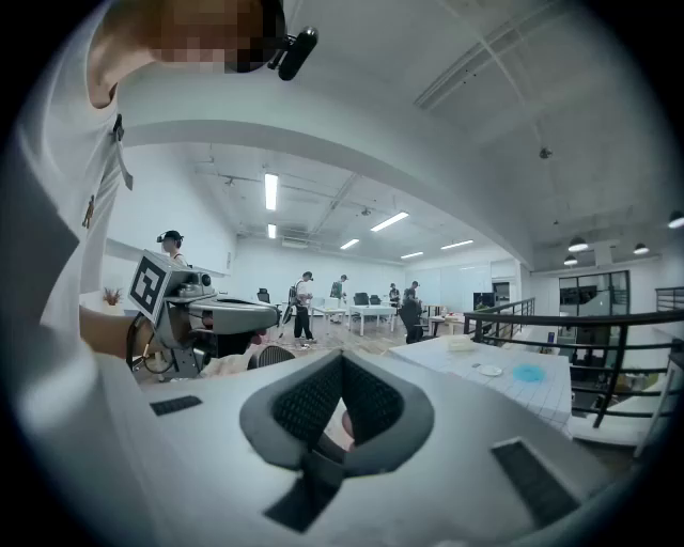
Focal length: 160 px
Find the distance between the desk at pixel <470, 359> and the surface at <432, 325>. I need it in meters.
1.9 metres
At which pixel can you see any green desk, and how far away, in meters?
green desk not found
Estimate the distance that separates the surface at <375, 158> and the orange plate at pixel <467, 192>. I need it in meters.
orange plate not visible
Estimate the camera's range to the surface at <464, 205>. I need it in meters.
1.4 metres
